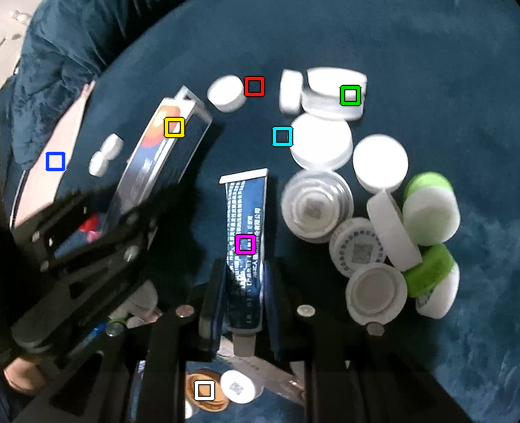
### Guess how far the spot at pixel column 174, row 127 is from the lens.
5.3 in

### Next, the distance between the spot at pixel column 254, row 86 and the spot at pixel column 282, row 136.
2.2 in

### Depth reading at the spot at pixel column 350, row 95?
4.8 in

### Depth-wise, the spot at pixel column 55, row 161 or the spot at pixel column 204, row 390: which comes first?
the spot at pixel column 204, row 390

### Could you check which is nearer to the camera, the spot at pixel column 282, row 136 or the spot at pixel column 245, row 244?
the spot at pixel column 245, row 244

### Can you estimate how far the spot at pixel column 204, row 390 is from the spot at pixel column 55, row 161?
20.1 in

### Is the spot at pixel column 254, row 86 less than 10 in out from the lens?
yep

